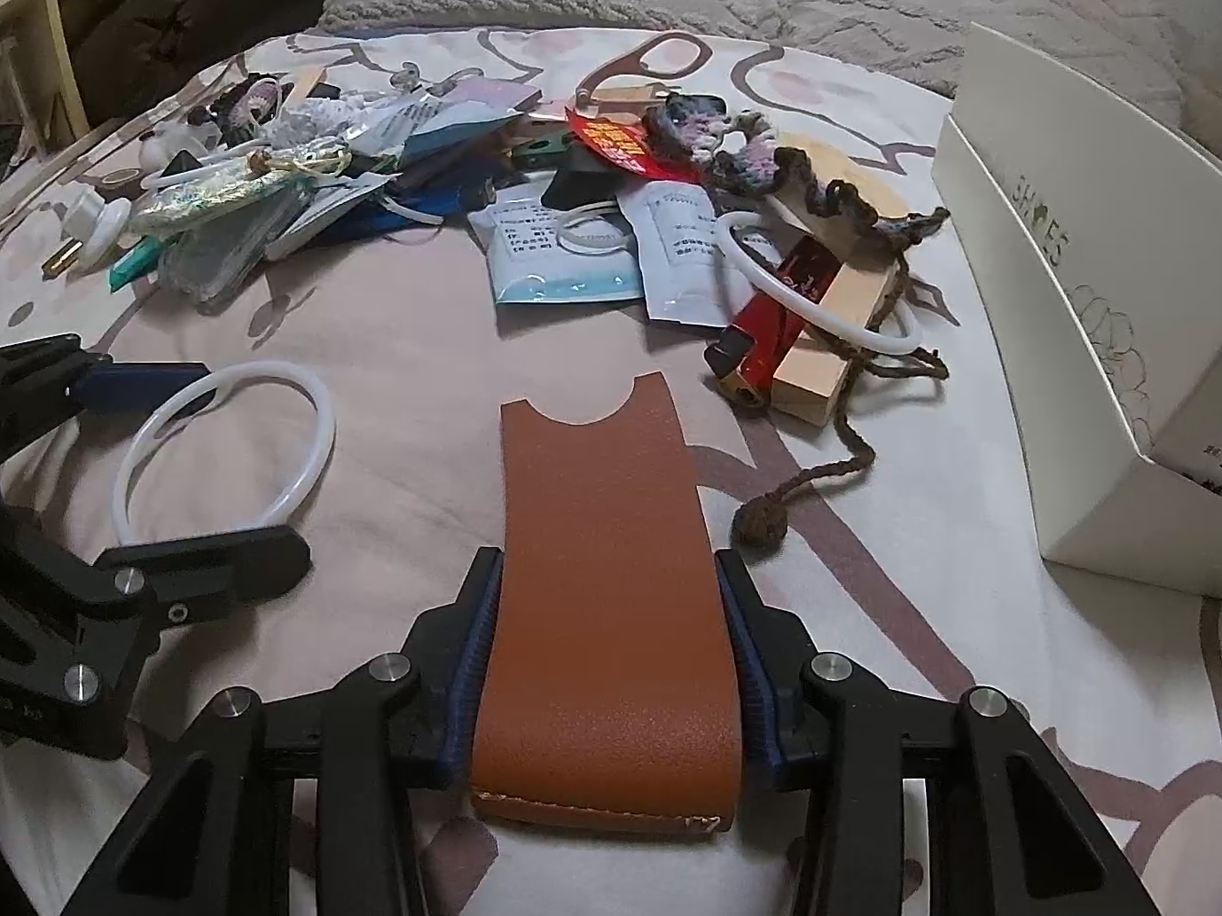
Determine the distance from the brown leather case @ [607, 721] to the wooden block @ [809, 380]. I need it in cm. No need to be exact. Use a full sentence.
The distance from the brown leather case @ [607, 721] to the wooden block @ [809, 380] is 10 cm.
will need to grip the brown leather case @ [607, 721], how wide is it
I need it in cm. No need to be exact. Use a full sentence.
For the brown leather case @ [607, 721], the width is 4 cm.
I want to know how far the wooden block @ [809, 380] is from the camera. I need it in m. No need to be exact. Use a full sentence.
In camera coordinates, the wooden block @ [809, 380] has a depth of 0.14 m.
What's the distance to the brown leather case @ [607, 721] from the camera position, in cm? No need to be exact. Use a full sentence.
In this image, the depth of the brown leather case @ [607, 721] is roughly 8 cm.
